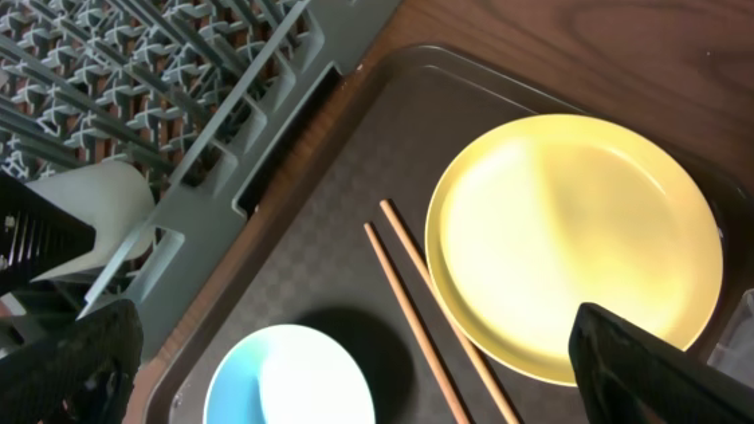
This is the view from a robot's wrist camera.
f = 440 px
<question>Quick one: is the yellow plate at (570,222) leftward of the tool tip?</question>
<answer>Nope</answer>
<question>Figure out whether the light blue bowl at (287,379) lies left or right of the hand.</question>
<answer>left</answer>
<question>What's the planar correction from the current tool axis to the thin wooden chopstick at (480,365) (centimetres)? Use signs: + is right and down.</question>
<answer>+9.0, +17.2</answer>
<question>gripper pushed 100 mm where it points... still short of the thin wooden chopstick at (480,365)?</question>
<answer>Yep</answer>
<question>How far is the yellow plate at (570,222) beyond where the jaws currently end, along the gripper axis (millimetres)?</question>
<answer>206</answer>
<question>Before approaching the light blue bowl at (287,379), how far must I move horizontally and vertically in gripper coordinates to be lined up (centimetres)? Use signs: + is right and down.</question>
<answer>-4.9, +20.4</answer>
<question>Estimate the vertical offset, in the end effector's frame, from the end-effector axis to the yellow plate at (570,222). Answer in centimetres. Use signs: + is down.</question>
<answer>+8.9</answer>
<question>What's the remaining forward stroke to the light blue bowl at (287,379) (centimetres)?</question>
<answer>16.6</answer>
